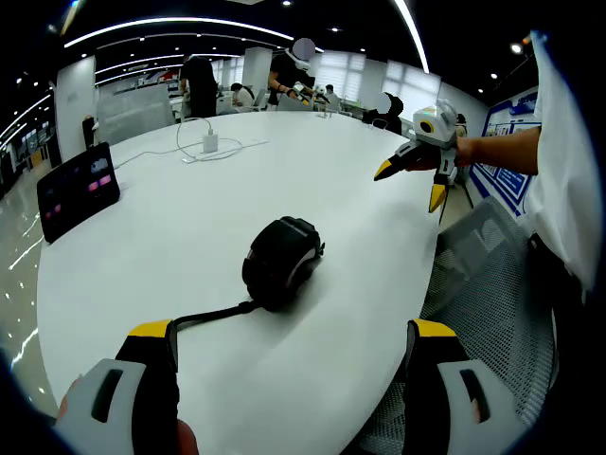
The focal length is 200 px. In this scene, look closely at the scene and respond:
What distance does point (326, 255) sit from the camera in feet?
0.91

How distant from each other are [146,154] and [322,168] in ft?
1.84

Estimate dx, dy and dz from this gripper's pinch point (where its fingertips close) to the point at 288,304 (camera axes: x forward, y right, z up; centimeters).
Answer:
(9.6, -1.3, -2.3)

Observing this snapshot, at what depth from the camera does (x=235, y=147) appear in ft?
1.85

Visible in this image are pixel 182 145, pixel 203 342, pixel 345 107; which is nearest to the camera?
pixel 203 342

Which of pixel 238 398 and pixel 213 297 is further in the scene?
pixel 213 297

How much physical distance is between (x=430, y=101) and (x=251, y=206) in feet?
17.50

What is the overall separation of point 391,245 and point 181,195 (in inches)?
15.46

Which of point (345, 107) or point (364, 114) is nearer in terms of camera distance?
point (364, 114)

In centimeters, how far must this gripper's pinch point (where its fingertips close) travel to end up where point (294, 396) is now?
9.4

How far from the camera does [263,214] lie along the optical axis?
0.33 metres

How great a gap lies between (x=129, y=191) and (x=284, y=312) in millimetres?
419

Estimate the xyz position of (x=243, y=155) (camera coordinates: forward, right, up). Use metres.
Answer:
(0.512, -0.146, 0.205)

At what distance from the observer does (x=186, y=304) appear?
0.611ft

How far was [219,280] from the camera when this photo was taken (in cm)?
22.0

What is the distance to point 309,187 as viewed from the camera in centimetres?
42.1

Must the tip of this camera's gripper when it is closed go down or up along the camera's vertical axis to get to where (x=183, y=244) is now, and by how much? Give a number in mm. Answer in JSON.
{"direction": "up", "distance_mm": 39}

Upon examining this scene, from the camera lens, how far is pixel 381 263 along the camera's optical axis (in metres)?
0.28

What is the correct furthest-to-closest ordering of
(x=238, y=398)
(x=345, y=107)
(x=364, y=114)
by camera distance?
(x=345, y=107), (x=364, y=114), (x=238, y=398)

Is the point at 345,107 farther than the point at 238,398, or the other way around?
the point at 345,107

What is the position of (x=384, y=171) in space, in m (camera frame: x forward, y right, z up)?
(0.339, 0.165, 0.111)

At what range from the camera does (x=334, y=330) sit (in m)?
0.19

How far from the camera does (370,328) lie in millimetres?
199

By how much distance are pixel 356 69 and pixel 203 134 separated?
18.081ft

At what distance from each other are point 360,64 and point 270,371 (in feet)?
20.05

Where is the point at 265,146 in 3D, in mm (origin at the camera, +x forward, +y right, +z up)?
(597, -100, 268)

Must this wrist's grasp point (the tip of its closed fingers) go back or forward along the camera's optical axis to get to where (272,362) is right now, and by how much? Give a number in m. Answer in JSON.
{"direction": "forward", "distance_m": 0.044}
